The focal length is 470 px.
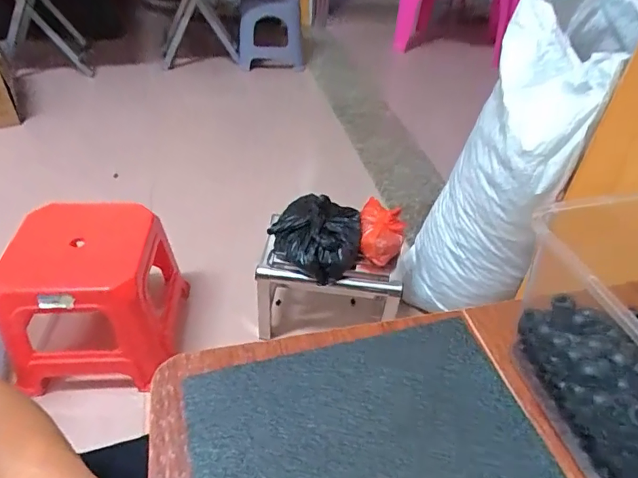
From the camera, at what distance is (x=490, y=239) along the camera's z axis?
0.84 meters

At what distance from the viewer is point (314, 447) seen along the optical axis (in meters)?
0.33

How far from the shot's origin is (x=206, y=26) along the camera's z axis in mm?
2287

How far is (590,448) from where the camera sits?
32.7cm

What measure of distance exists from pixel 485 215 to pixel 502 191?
7.5cm

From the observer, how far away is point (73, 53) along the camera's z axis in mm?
2030

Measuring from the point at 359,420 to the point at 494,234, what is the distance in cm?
57.5

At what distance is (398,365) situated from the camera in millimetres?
382

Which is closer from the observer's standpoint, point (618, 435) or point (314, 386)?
point (618, 435)

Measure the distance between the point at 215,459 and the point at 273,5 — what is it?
2.48 metres

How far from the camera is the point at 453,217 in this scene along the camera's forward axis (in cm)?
92.4

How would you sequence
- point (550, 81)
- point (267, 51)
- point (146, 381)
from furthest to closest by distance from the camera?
point (267, 51)
point (146, 381)
point (550, 81)

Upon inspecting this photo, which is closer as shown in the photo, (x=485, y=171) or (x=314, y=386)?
(x=314, y=386)

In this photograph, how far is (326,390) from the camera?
1.193 ft

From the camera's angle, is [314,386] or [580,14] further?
[580,14]

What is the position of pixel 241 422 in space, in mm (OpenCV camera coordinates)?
(-57, 134, 341)

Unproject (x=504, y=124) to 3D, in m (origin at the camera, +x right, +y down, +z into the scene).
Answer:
(0.298, -0.185, 0.752)

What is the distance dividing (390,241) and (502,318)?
0.52 metres

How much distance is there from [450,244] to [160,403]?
2.346ft

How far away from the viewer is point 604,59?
61.1 centimetres

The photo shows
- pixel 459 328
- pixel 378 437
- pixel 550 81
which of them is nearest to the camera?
pixel 378 437

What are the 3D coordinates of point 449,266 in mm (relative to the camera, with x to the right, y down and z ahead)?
(272, 57, 978)

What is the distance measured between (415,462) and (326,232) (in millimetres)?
615
